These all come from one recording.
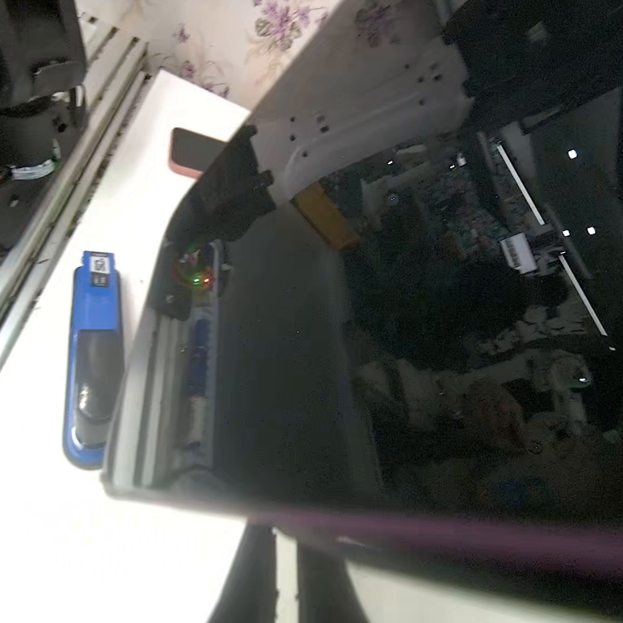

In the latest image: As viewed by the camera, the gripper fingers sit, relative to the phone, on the right.
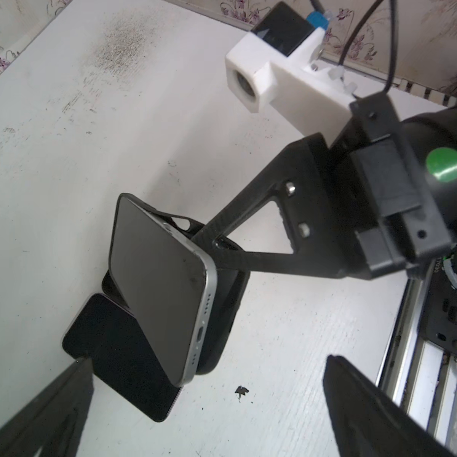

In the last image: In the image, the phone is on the left.
